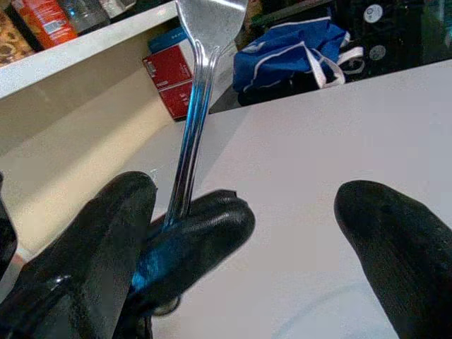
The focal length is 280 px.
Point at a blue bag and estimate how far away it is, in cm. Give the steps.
Pixel: (305, 46)
Edge pixels: (235, 56), (362, 50)
Apparent size = sqrt((362 - 235)^2 + (56 - 50)^2) = 127 px
Actual size ≈ 34.5 cm
Depth = focal length * actual size / apparent size = 280 * 34.5 / 127 = 76.1 cm
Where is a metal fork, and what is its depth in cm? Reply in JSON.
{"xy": [212, 22], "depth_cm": 11.7}
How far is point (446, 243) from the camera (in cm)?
6.4
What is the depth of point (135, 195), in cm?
8.5
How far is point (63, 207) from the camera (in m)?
0.655
